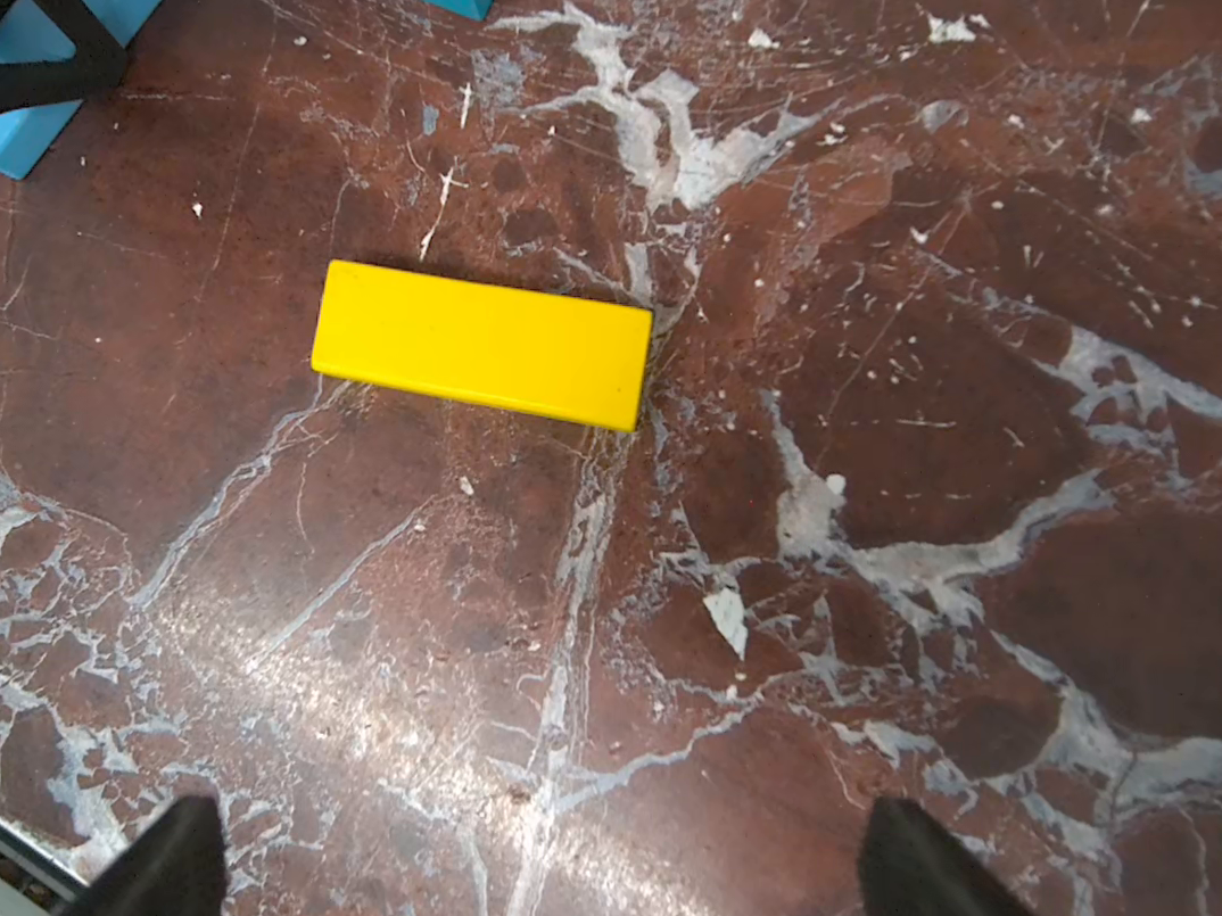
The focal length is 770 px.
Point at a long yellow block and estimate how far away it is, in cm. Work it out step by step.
Position in the image: (481, 343)
Endpoints: (320, 312), (645, 372)
Size in pixels = sqrt((645 - 320)^2 + (372 - 312)^2) = 330 px
Real size ≈ 9.1 cm
Distance = focal length * real size / size in pixels = 770 * 9.1 / 330 = 21.2 cm
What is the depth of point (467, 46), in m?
0.23
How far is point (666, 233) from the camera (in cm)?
21.7
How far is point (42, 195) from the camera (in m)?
0.25
